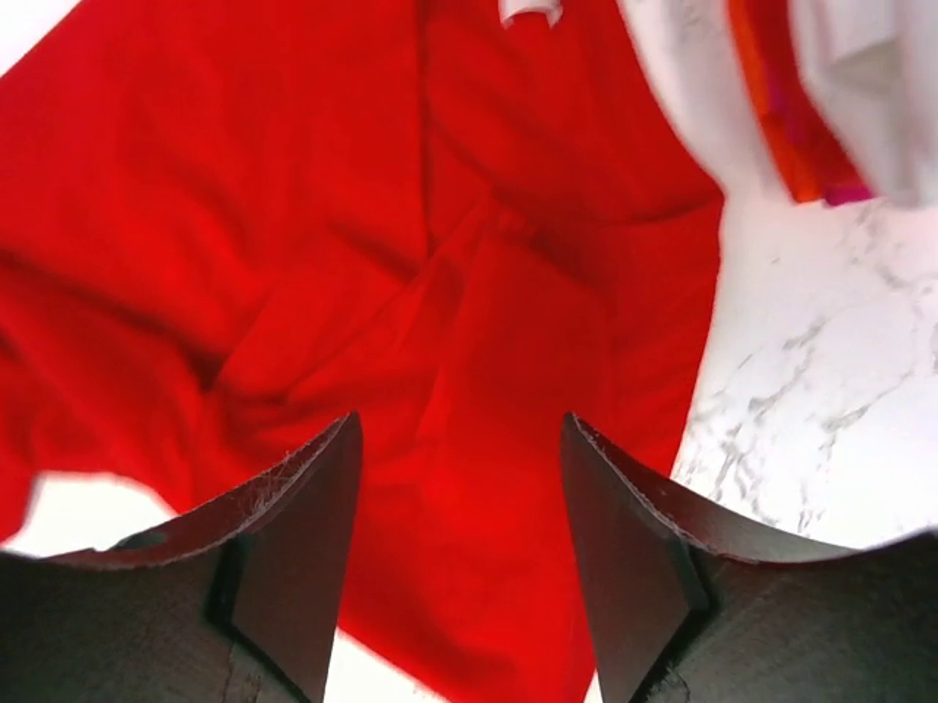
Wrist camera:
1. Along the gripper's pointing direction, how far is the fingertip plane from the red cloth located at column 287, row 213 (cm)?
approx. 10.0 cm
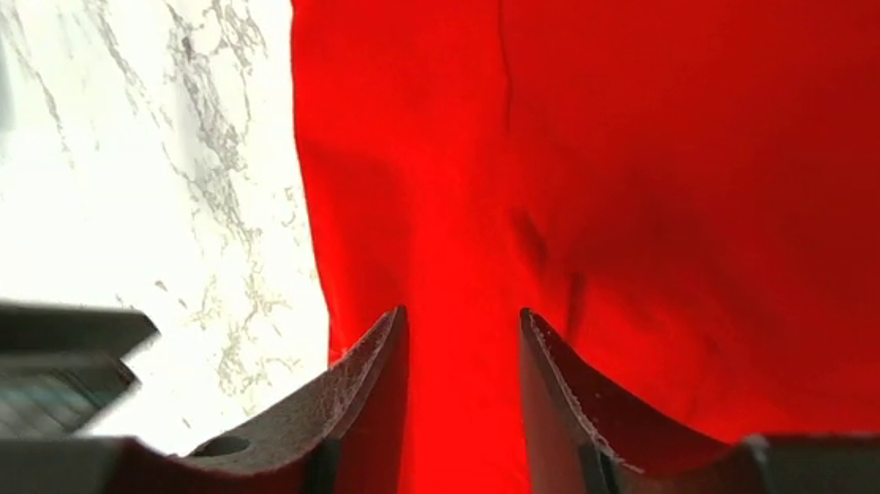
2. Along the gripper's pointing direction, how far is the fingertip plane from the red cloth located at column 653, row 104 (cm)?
approx. 3.4 cm
